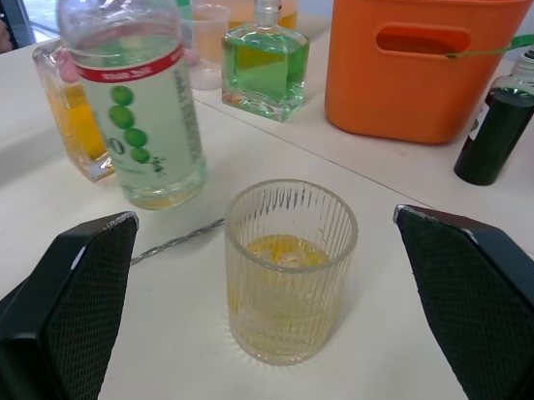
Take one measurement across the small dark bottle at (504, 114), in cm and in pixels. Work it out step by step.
Physical span ≈ 3.7 cm
Endpoints: (485, 103), (525, 126)
Apparent span = √((525 - 485)² + (126 - 103)²) = 46 px
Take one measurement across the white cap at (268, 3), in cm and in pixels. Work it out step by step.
Physical span ≈ 2.8 cm
Endpoints: (255, 3), (281, 3)
Apparent span = 281 - 255 = 26 px
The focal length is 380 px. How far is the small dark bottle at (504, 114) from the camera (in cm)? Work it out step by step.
Distance = focal length × physical span / apparent span = 380 × 3.7 / 46 = 30.6 cm
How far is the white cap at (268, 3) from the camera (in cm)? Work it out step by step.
Distance = focal length × physical span / apparent span = 380 × 2.8 / 26 = 40.9 cm
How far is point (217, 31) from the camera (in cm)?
46.7
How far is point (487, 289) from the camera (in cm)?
6.7
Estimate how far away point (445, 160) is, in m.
0.382
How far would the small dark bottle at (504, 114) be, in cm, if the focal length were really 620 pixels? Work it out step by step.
Distance = focal length × physical span / apparent span = 620 × 3.7 / 46 = 49.9 cm
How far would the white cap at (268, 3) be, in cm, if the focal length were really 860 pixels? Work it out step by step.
Distance = focal length × physical span / apparent span = 860 × 2.8 / 26 = 92.6 cm
